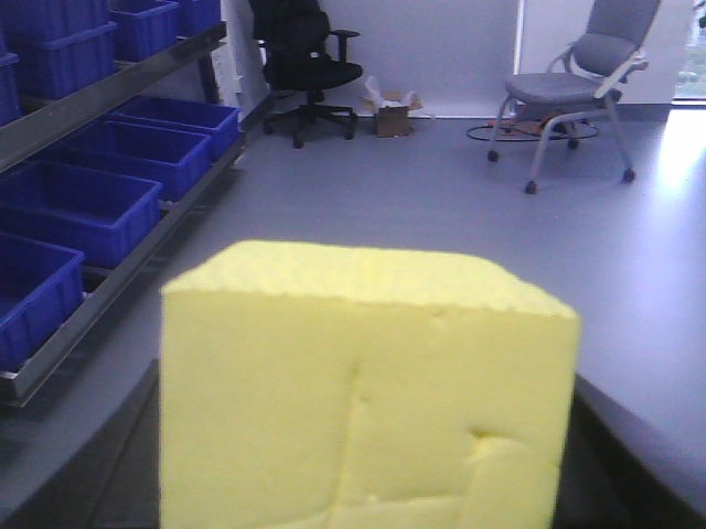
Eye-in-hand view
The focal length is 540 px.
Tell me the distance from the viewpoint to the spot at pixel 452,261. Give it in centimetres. 10 cm.
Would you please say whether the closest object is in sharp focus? No, it looks blurry.
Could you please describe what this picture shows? A pale yellow block-like object fills the foreground of a room with a grey floor, blue bins on a rack to the left, and two chairs near the back wall.
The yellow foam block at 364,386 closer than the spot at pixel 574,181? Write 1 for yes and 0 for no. 1
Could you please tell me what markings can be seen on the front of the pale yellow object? Blotchy, slightly darker yellow patches and lines
